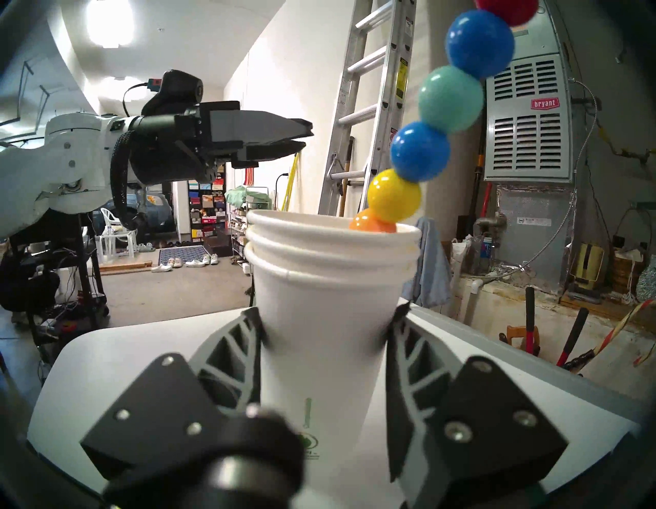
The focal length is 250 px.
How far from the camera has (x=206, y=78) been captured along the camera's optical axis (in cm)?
419.8

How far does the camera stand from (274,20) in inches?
101.66

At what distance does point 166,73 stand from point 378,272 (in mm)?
290

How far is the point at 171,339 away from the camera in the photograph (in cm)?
27.9

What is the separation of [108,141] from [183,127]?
9.7cm

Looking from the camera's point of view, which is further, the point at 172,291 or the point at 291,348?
the point at 172,291

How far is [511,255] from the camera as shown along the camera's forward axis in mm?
1093

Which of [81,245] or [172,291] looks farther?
[172,291]

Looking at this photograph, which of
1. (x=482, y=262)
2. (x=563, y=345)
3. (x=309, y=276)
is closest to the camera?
(x=309, y=276)

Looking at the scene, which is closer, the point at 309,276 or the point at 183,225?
the point at 309,276

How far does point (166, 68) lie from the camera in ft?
12.124

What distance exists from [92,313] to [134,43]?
387.2 centimetres

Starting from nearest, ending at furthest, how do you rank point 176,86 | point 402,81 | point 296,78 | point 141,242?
point 176,86 → point 402,81 → point 296,78 → point 141,242

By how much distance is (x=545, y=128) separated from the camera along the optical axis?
0.774 metres

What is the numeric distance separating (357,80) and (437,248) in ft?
3.486

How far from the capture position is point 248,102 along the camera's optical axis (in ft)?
11.299

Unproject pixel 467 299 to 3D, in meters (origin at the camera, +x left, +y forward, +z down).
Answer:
(-0.657, 1.093, 0.230)

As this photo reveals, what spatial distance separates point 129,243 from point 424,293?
4.567m

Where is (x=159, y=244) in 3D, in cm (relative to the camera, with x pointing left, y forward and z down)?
(332.4, 477.7, -10.0)

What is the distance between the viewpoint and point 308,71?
6.705ft

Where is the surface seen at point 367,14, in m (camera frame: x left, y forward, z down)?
(-0.264, 1.296, -1.429)

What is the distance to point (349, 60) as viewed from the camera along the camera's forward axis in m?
1.303

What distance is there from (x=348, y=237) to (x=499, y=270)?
137.9 cm
